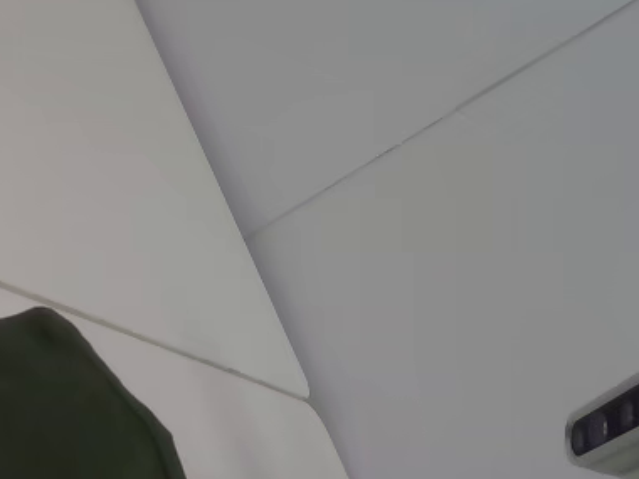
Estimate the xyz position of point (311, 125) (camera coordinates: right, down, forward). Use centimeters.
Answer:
(-0.8, -11.4, 101.3)

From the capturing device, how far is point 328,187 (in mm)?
990

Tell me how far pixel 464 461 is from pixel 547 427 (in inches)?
2.97

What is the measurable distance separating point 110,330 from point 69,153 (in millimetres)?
149

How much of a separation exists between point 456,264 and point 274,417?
0.229m

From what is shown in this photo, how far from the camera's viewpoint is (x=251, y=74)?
1.053m

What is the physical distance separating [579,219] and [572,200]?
18mm

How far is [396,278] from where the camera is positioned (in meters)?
0.939

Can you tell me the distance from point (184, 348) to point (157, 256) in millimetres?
82

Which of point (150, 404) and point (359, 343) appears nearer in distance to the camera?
point (150, 404)

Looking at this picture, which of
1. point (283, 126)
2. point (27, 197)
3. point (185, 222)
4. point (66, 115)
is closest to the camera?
point (27, 197)

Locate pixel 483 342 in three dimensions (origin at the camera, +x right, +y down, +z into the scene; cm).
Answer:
(14.3, 9.0, 89.3)

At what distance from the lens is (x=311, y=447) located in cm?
85.0

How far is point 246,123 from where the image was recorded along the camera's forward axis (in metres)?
1.042

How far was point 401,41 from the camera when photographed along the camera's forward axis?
0.997 meters

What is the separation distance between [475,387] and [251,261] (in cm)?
24.4

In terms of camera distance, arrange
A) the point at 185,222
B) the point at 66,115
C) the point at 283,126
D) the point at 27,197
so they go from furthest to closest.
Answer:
the point at 283,126 → the point at 185,222 → the point at 66,115 → the point at 27,197

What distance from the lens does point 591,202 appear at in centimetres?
88.9

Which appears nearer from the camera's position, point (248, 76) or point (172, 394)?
point (172, 394)

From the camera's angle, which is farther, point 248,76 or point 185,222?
point 248,76

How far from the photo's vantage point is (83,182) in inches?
27.30

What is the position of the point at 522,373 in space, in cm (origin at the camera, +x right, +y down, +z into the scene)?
(17.3, 11.5, 87.3)

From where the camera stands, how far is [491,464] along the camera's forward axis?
86.3 centimetres
